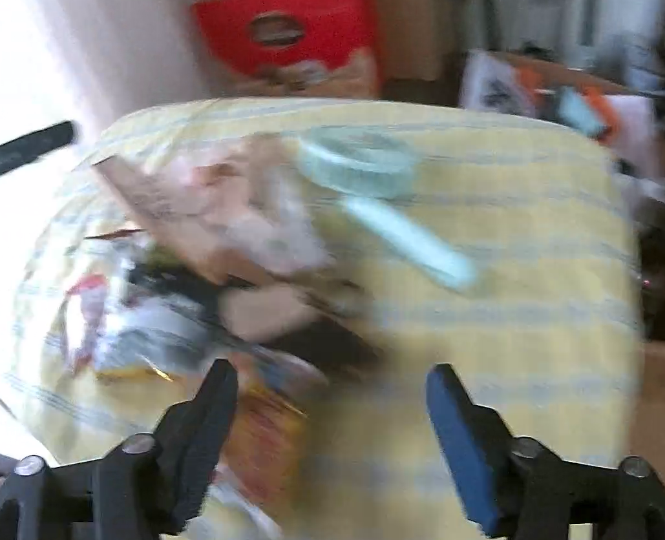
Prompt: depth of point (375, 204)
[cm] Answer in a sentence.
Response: Point (375, 204) appears at a camera distance of 26.4 cm.

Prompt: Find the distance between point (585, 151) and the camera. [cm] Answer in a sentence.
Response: From where the picture was taken, point (585, 151) is about 27.8 cm away.

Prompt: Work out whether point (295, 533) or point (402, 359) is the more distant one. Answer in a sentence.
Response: Depth comparison of point (295, 533) and point (402, 359): the farther is point (402, 359).

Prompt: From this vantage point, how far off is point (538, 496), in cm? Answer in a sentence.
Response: The depth at point (538, 496) is 5.7 cm.

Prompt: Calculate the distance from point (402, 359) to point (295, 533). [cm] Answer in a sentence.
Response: The 3D distance between point (402, 359) and point (295, 533) comes to 11.3 cm.

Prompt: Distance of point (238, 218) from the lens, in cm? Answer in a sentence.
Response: The range from the camera to point (238, 218) is 28.4 cm.

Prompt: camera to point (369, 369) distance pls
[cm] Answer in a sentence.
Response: The distance between the lens and point (369, 369) is 21.9 cm.

